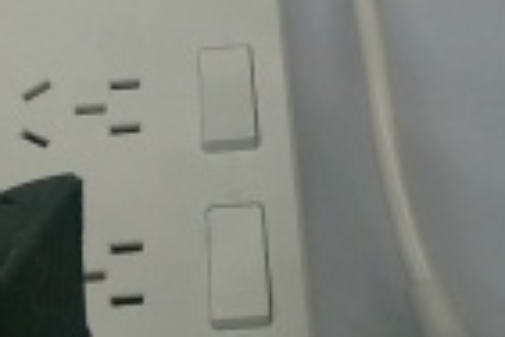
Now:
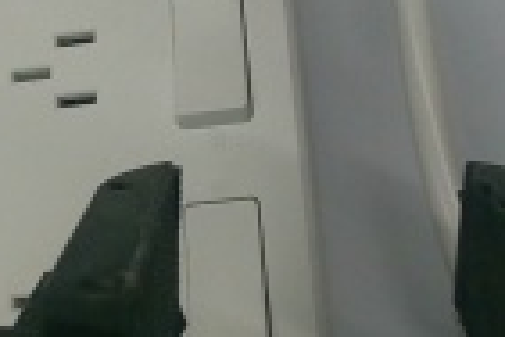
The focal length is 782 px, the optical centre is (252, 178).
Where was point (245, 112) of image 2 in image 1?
[254, 142]
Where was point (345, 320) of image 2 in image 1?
[322, 307]
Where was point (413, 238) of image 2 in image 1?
[375, 246]
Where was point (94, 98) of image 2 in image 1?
[139, 129]
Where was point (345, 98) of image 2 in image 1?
[325, 141]
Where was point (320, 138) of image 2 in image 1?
[305, 170]
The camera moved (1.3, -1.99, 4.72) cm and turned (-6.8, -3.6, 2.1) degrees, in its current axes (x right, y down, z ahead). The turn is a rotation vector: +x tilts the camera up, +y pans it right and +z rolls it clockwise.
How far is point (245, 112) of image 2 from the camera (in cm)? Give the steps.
In image 1: (254, 142)
Lens distortion: small
Corrected for the turn = (254, 142) rotated by (6.8, 3.6, -2.1) degrees = (301, 47)
Disparity in y = 47 − 112 = -65 px
Pixels from centre = 47 − 178 = -131 px
Depth = (focal length × move down − pixels from centre × move ahead) ÷ disparity = (782 × (-1.99) − (-131) × 4.72) ÷ (-65) = (-1556.18 − (-618.32)) ÷ (-65) = -937.86 ÷ (-65) = 14.4 cm
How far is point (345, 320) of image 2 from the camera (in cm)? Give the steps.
In image 1: (322, 307)
Lens distortion: small
Corrected for the turn = (322, 307) rotated by (6.8, 3.6, -2.1) degrees = (374, 210)
Disparity in y = 210 − 320 = -110 px
Pixels from centre = 210 − 178 = 32 px
Depth = (focal length × move down − pixels from centre × move ahead) ÷ disparity = (782 × (-1.99) − 32 × 4.72) ÷ (-110) = (-1556.18 − 151.04) ÷ (-110) = -1707.22 ÷ (-110) = 15.5 cm
